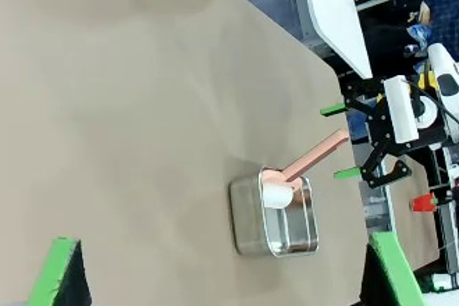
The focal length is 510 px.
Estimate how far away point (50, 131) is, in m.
0.444
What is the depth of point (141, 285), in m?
0.490
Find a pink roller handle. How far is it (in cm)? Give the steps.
Location: (323, 149)
Edge pixels: (284, 178), (346, 131)
Size in the image = sqrt((346 - 284)^2 + (178 - 131)^2) = 78 px
Physical size ≈ 11.5 cm
Depth = focal length * physical size / size in the image = 510 * 11.5 / 78 = 75.2 cm
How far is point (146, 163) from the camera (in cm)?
55.4
